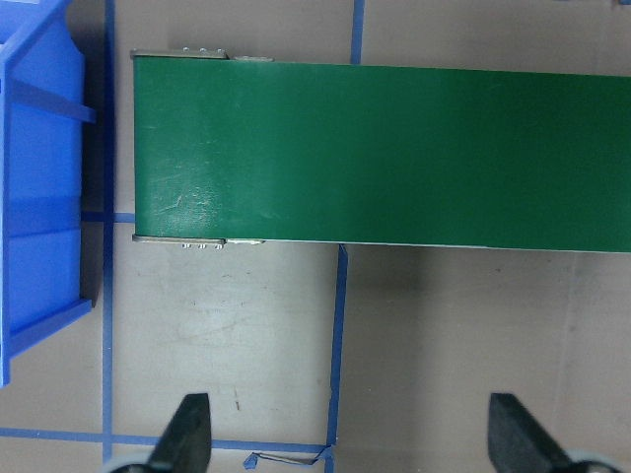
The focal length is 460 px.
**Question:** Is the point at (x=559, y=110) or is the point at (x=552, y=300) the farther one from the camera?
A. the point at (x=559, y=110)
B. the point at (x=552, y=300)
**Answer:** B. the point at (x=552, y=300)

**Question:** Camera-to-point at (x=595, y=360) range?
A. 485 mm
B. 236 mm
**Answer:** A. 485 mm

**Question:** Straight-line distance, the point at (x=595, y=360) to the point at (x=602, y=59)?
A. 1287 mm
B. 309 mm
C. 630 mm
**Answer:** B. 309 mm

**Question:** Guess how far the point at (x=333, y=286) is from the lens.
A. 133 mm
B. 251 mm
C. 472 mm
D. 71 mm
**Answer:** C. 472 mm

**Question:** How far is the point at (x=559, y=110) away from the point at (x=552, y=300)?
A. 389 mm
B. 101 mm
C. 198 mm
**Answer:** C. 198 mm

